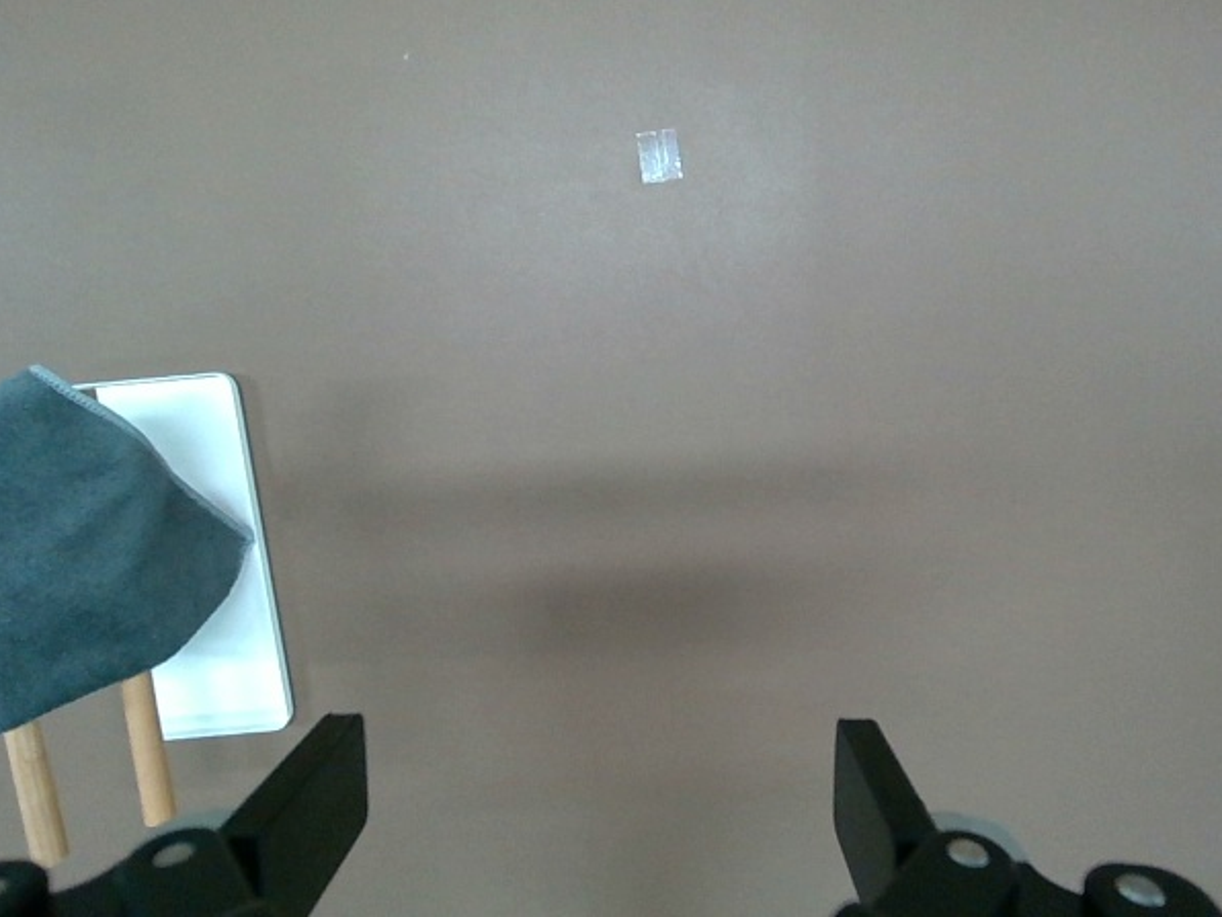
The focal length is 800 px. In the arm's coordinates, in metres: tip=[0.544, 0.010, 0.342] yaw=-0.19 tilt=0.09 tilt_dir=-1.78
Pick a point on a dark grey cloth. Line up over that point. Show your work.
Dark grey cloth: pixel (111, 559)
Going straight down, the gripper lands at: (639, 435)
Offset right in the image ≈ -0.266 m
Offset up in the image ≈ -0.037 m
Image right, in the arm's axes = (cos(yaw), sin(yaw)) = (cos(-0.19), sin(-0.19)) = (0.982, -0.189)
Image up, in the arm's axes = (-sin(yaw), cos(yaw)) = (0.189, 0.982)
Move = offset right * image right + offset up * image up = -0.266 * (0.982, -0.189) + (-0.037) * (0.189, 0.982) = (-0.268, 0.014) m
New position = tip + move = (0.544, 0.010) + (-0.268, 0.014) = (0.276, 0.024) m
Length of the move = sqrt((-0.268)^2 + 0.014^2) = 0.268 m
Lined up before moving (within 0.02 m)? 0.268 >= 0.02, so no
